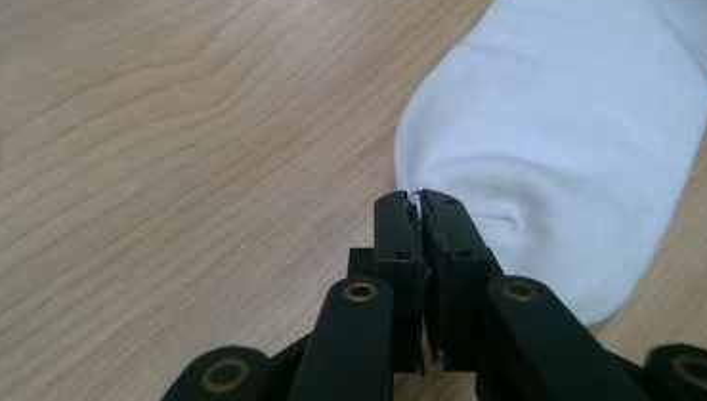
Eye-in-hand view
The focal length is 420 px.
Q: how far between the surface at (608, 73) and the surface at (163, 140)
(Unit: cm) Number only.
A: 14.4
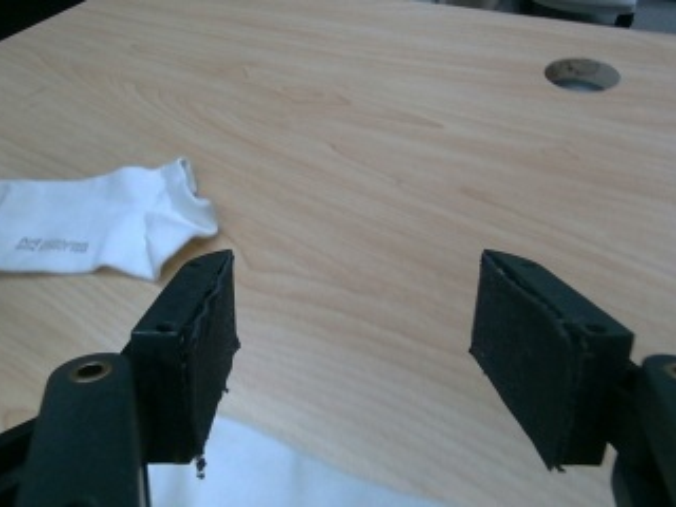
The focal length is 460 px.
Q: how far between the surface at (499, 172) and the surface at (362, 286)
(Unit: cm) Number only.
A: 11.5
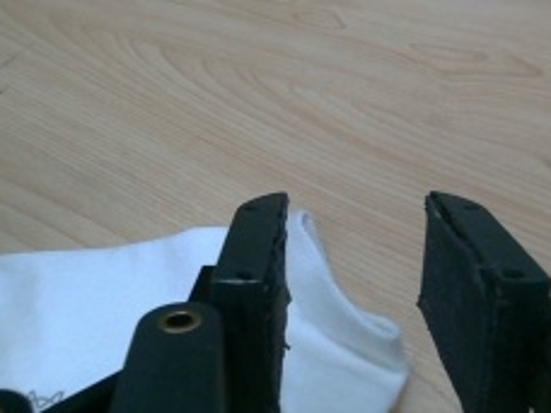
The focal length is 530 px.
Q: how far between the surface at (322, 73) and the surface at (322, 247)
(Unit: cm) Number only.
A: 9.8
